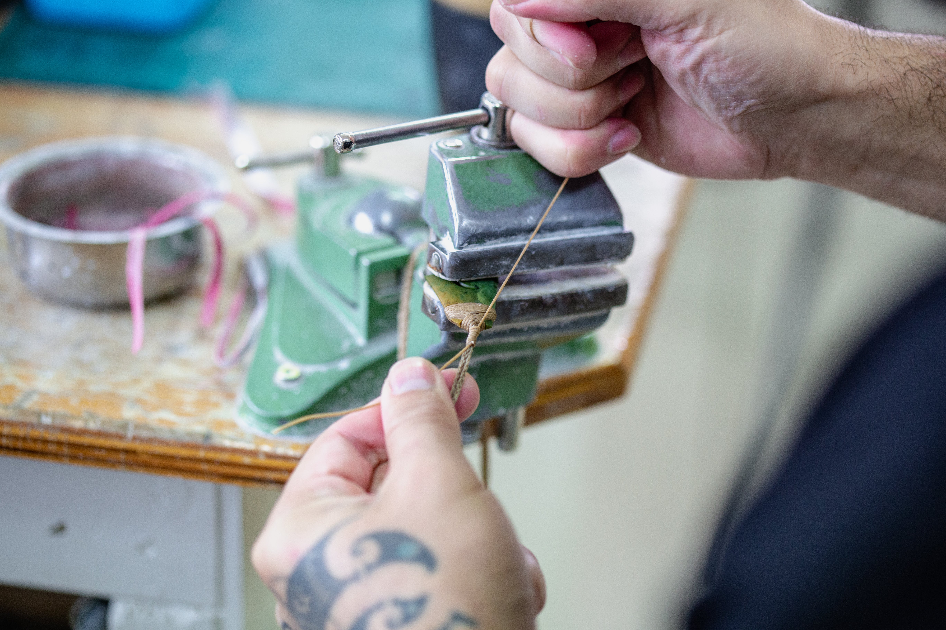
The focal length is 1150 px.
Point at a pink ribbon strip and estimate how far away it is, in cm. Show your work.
Location: (140, 247)
Endpoints: (132, 351), (225, 193)
Size in pixels = sqrt((225 - 132)^2 + (351 - 193)^2) = 183 px
True size: about 7.4 cm
Depth = focal length * true size / size in pixels = 1150 * 7.4 / 183 = 46.5 cm
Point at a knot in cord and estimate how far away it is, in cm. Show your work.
Location: (473, 330)
Endpoints: (455, 401), (473, 302)
Size in pixels = sqrt((473 - 455)^2 + (401 - 302)^2) = 101 px
True size: about 3.0 cm
Depth = focal length * true size / size in pixels = 1150 * 3.0 / 101 = 34.2 cm
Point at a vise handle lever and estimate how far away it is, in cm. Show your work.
Location: (461, 120)
Endpoints: (332, 141), (508, 120)
Size in pixels = sqrt((508 - 332)^2 + (141 - 120)^2) = 177 px
True size: about 5.9 cm
Depth = focal length * true size / size in pixels = 1150 * 5.9 / 177 = 38.3 cm
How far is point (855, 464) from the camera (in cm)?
30.3
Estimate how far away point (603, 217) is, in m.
0.380
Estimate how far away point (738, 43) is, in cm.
36.4
